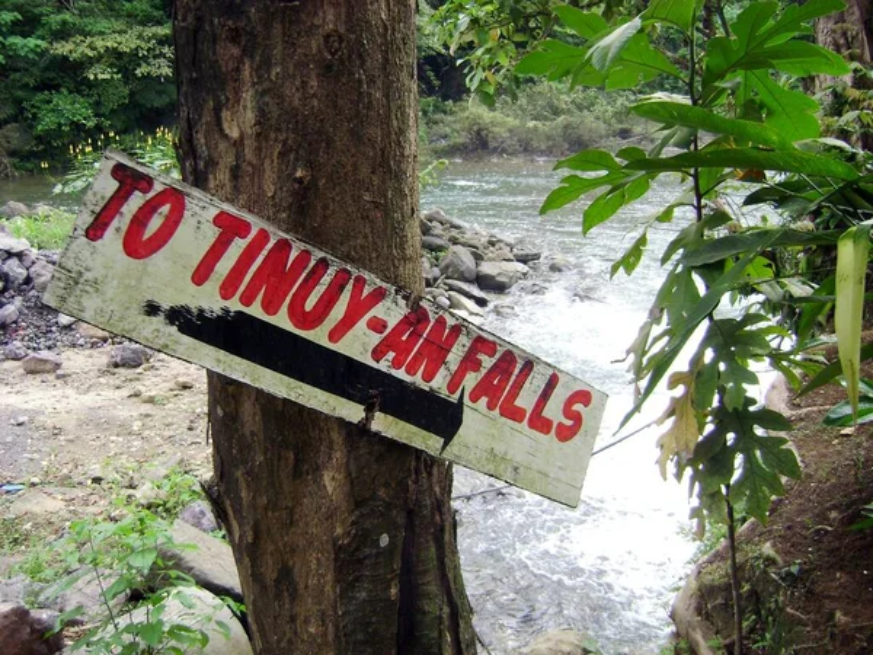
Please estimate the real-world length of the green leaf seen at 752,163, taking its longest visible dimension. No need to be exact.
Roughly 33 centimeters at its longest.
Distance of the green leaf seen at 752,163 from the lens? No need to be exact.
Around 168 centimeters.
